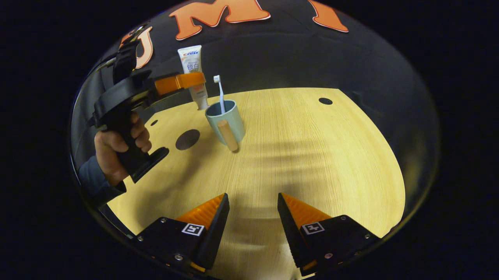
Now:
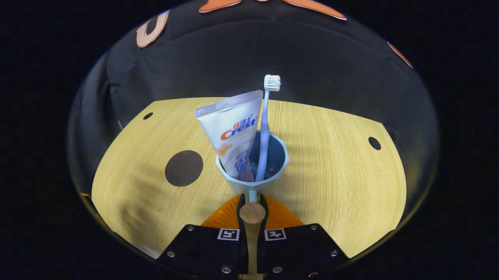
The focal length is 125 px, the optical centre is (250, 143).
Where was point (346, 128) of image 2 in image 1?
[296, 97]
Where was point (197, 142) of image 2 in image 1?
[195, 124]
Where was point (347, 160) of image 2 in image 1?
[295, 113]
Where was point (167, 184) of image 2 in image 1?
[177, 151]
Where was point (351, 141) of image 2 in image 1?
[300, 103]
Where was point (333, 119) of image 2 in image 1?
[285, 94]
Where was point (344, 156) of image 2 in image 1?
[293, 111]
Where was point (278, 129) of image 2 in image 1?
[245, 108]
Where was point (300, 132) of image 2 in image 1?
[259, 105]
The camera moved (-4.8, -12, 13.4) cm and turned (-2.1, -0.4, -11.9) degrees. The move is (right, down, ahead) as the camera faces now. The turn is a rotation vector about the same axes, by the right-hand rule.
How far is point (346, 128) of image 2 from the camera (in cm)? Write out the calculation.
In image 1: (296, 97)
Lens distortion: too large to triangulate
Estimated depth ≈ 26.0 cm
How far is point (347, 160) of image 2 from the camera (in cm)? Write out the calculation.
In image 1: (295, 113)
Lens distortion: too large to triangulate
Estimated depth ≈ 20.2 cm
